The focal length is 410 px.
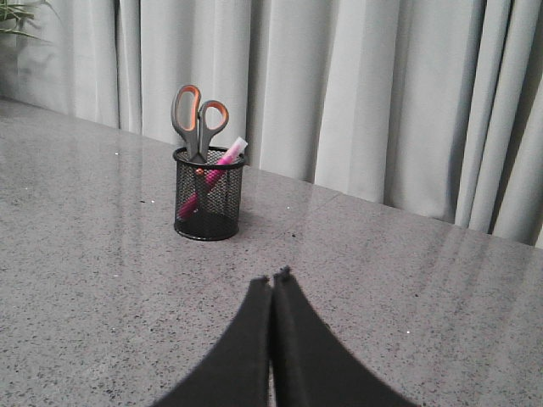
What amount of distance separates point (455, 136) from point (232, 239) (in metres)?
0.381

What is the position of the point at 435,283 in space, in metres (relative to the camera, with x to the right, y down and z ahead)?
(0.182, 0.100, 0.472)

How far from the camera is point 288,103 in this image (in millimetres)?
753

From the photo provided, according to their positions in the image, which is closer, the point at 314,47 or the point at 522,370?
the point at 522,370

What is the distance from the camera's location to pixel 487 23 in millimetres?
582

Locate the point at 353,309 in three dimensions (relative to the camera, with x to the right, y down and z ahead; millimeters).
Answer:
(76, 111, 405)

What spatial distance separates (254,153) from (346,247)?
1.199 ft

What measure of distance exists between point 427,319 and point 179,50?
704mm

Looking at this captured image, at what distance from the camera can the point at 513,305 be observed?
445 millimetres

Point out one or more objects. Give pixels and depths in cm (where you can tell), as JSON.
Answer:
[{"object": "scissors", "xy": [199, 119], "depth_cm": 54.5}, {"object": "pink pen", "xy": [216, 172], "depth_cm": 48.4}, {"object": "black mesh bin", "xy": [208, 195]}, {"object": "speckled grey worktop", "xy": [103, 255], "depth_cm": 44.5}]

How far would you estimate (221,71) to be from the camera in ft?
2.618

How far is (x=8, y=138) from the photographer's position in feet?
2.638

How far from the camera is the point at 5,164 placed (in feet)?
2.199

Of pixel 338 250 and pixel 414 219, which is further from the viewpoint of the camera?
pixel 414 219

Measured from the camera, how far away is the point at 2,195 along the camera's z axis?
1.841 feet

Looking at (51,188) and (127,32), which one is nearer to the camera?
(51,188)

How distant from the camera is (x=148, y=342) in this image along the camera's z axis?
0.332 meters

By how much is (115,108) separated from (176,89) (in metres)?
0.196
